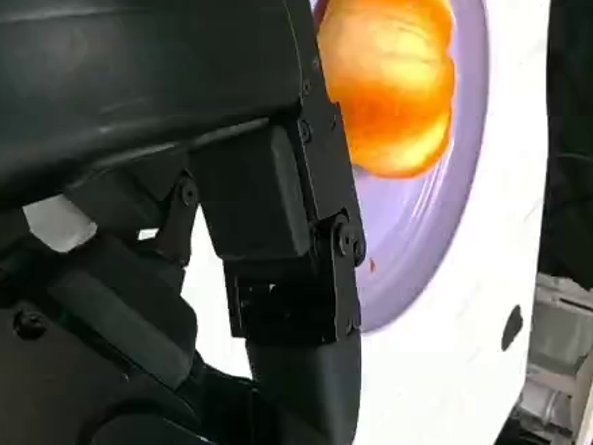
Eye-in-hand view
point <206, 298> depth value = 221 mm
point <225, 359> depth (from camera) = 243 mm
distance from camera to point <410, 119> = 234 mm
